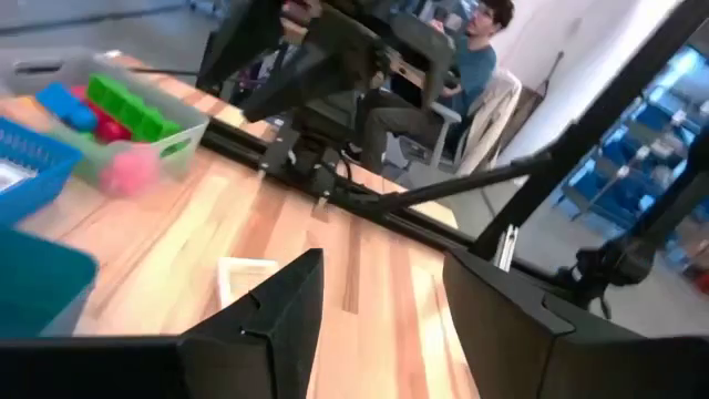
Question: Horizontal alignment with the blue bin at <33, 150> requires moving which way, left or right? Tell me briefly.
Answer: Left, that's it.

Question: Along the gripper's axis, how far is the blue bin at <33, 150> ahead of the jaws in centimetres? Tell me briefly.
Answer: The blue bin at <33, 150>: 24.8 centimeters.

